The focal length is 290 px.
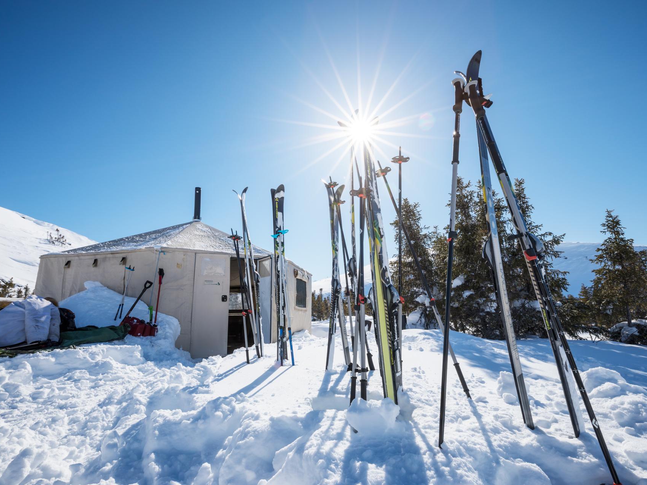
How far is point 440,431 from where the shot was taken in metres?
1.67

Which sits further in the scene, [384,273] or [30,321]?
[30,321]

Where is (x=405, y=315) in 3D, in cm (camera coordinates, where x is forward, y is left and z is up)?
(1198, -334, -297)

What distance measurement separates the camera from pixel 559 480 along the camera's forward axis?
1.45 m

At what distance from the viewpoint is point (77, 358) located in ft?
14.3

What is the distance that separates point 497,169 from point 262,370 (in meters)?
3.87

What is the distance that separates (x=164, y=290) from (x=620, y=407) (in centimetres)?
805

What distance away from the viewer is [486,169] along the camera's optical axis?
212 cm

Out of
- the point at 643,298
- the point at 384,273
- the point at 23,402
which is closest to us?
the point at 384,273

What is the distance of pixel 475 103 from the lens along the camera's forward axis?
211cm

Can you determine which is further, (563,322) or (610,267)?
(610,267)

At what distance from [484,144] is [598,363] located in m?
4.02

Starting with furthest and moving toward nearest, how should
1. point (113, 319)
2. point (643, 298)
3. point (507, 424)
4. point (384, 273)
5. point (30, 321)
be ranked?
point (643, 298)
point (113, 319)
point (30, 321)
point (384, 273)
point (507, 424)

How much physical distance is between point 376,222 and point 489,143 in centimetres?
105

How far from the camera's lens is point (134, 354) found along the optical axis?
496 cm

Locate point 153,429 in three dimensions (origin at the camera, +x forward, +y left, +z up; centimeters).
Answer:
(210, 122, -135)

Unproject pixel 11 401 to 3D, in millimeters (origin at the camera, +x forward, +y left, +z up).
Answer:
(3162, 3374, -1727)

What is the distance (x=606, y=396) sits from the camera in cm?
242

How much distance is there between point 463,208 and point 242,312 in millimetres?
9404

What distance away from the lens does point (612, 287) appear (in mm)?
12418

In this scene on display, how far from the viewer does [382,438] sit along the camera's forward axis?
1.75 metres

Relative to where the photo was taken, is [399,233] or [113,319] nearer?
[399,233]

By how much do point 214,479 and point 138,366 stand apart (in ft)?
12.7
